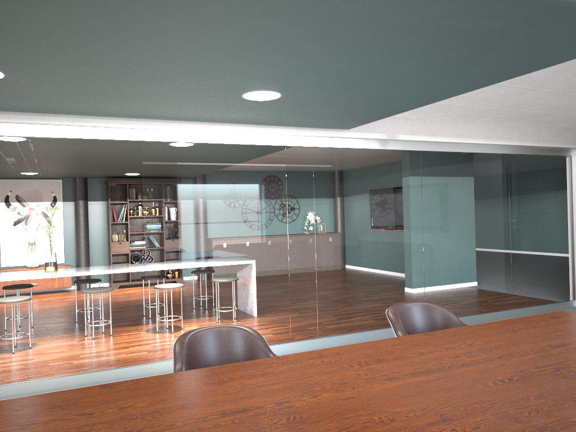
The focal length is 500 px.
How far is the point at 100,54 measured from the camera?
2.35 metres

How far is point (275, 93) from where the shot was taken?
125 inches

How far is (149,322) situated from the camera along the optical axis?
13.2 ft

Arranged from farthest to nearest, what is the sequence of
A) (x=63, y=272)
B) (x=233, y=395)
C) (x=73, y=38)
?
(x=63, y=272) → (x=73, y=38) → (x=233, y=395)

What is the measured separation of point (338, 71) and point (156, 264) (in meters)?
2.22

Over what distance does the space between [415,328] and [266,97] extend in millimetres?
1690

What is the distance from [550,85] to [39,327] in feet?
19.3

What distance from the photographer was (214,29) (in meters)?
2.07

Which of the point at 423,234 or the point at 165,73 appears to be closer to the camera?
the point at 165,73

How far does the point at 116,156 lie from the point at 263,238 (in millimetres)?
2700

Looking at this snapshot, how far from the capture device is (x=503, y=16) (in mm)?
2023

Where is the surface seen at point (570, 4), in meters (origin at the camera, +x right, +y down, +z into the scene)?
(1.09, -0.81, 1.92)

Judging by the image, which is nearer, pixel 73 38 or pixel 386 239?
pixel 73 38

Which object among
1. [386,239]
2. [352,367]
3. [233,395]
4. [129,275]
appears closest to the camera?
[233,395]

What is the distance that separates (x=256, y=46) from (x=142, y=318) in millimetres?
4808

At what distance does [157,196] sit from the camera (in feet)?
13.3

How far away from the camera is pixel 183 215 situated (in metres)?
4.13

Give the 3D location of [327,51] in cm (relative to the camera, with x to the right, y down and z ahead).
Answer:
(19, -79, 239)

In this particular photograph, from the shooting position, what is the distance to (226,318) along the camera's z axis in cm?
428

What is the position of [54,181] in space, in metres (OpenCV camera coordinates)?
(-4.21, -0.61, 8.99)

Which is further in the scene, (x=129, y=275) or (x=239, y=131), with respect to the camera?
(x=129, y=275)

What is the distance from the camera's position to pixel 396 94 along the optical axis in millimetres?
3311

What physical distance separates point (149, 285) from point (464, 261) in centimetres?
336
